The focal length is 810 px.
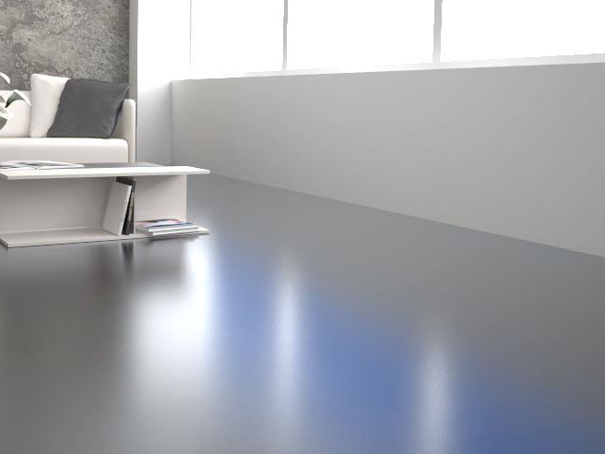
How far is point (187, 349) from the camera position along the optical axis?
2184 mm

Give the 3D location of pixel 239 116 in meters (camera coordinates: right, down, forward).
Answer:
(-0.54, -0.94, 6.88)

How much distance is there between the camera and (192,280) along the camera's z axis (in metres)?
3.00

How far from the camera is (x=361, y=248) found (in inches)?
147

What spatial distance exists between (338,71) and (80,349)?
406 centimetres

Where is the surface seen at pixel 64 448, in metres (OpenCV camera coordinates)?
(-0.45, 0.41, 1.56)

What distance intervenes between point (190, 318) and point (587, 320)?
1232 millimetres

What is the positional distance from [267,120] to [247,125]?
0.37 metres

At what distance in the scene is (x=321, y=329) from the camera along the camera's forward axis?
7.86 ft

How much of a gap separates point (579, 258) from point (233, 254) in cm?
153

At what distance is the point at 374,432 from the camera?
167cm

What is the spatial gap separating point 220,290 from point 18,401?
114cm

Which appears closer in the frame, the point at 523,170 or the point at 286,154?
the point at 523,170

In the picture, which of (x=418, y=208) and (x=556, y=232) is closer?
(x=556, y=232)

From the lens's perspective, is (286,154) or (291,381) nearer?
(291,381)

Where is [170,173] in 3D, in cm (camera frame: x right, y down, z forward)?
(-64, -26, 392)

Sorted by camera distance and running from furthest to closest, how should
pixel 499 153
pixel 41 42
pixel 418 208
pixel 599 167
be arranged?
1. pixel 41 42
2. pixel 418 208
3. pixel 499 153
4. pixel 599 167

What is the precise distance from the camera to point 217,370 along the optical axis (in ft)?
6.63

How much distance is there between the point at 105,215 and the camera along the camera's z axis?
4.01 metres

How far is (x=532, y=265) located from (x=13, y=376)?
7.33 ft

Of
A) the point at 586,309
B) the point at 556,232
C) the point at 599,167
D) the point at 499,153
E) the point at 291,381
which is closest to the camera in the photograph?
the point at 291,381

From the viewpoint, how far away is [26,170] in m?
3.81

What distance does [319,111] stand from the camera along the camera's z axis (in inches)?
226
